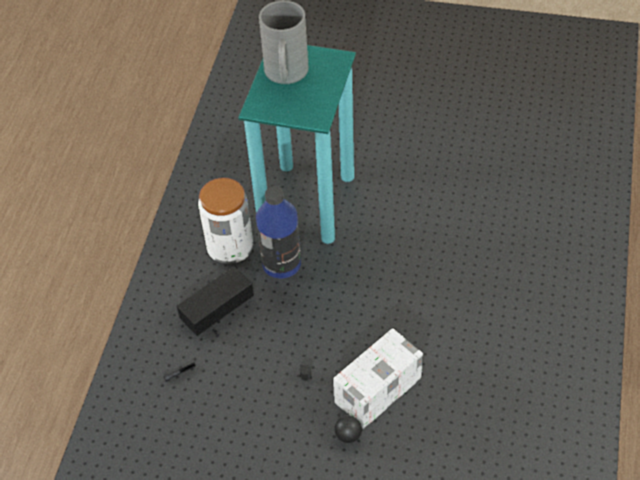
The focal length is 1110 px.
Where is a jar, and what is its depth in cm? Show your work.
Position in the image: (226, 220)
Edges: (203, 225), (249, 216)
Size in pixels = sqrt((249 - 203)**2 + (225 - 216)**2) = 47 px
True size ~ 7.7 cm
Depth = focal length * true size / size in pixels = 1110 * 7.7 / 47 = 181.9 cm
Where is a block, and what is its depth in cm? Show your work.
Position in the image: (215, 300)
Edges: (184, 322), (246, 278)
Size in pixels = sqrt((246 - 184)**2 + (322 - 278)**2) = 76 px
True size ~ 12.8 cm
Depth = focal length * true size / size in pixels = 1110 * 12.8 / 76 = 186.9 cm
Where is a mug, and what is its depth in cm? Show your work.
Position in the image: (284, 44)
Edges: (262, 44), (306, 40)
Size in pixels = sqrt((306 - 262)**2 + (44 - 40)**2) = 44 px
True size ~ 6.9 cm
Depth = focal length * true size / size in pixels = 1110 * 6.9 / 44 = 174.1 cm
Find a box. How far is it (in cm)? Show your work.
Position in the image: (378, 377)
Edges: (343, 408), (413, 346)
Size in pixels = sqrt((413 - 343)**2 + (408 - 346)**2) = 94 px
True size ~ 14.7 cm
Depth = focal length * true size / size in pixels = 1110 * 14.7 / 94 = 173.6 cm
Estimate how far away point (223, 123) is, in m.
2.153
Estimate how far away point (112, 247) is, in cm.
293.4
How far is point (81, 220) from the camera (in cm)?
299.5
